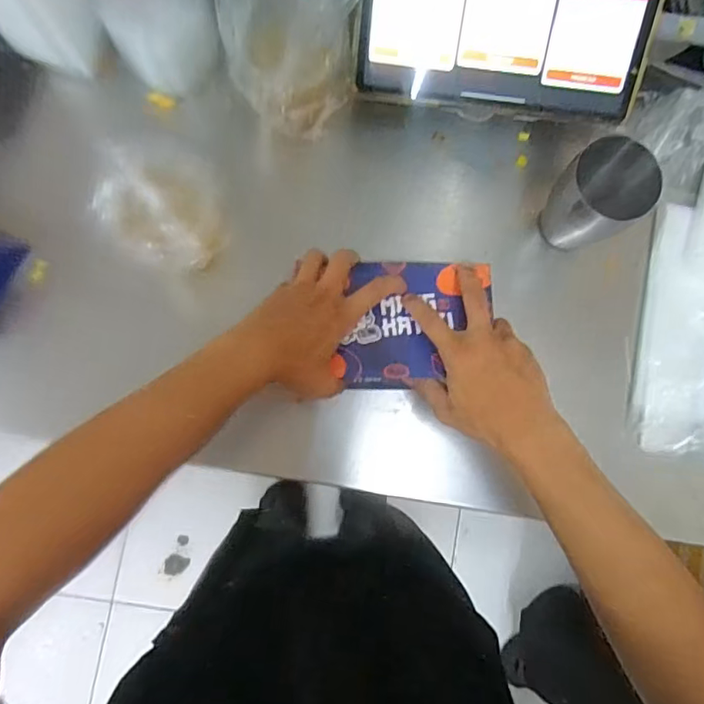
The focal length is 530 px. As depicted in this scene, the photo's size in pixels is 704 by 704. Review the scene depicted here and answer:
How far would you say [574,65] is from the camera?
0.485 metres

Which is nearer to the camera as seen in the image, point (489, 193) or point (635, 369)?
point (635, 369)

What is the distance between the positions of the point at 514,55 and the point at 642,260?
0.788ft

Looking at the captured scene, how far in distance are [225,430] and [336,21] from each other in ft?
1.408

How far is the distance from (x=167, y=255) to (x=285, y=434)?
0.314 metres

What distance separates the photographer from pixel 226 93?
0.545 m

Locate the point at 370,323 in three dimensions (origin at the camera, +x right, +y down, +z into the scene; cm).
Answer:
(1.7, -2.4, 46.3)

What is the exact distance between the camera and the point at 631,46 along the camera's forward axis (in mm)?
479

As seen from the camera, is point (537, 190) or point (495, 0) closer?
point (495, 0)

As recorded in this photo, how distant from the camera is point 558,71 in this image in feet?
1.601

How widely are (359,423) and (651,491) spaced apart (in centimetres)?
33.2

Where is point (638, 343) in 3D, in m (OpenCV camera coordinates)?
(0.288, -0.007, 0.529)

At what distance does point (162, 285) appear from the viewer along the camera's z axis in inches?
22.32

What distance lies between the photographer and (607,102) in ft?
1.641

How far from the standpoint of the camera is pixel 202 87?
0.541 m

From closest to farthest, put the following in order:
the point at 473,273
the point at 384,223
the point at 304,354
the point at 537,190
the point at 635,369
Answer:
the point at 304,354 → the point at 473,273 → the point at 635,369 → the point at 537,190 → the point at 384,223

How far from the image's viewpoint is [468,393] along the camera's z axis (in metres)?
0.414

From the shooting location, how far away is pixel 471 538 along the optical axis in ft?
4.337

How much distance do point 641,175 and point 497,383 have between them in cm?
23.2

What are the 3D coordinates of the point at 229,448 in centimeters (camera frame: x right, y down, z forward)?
(-14.5, 11.6, 62.9)

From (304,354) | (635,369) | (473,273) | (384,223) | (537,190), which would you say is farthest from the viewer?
(384,223)

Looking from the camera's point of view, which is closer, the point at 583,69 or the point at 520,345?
the point at 520,345

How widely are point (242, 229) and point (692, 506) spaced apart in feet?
1.776
